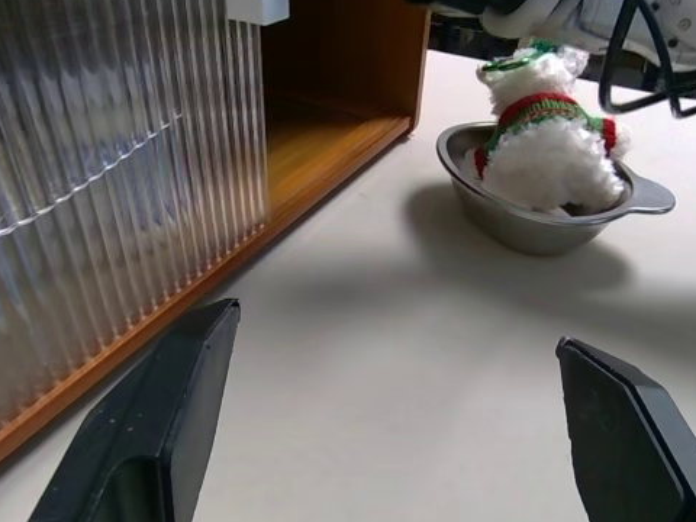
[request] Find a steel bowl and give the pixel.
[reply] <543, 224>
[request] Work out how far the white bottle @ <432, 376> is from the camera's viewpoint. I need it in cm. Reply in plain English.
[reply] I can't answer that: there isn't a white bottle in the photo.
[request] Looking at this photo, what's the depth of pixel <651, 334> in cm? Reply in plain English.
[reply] Somewhere near 31.2 centimetres.
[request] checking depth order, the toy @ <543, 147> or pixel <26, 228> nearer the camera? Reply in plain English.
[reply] Pixel <26, 228> is nearer.
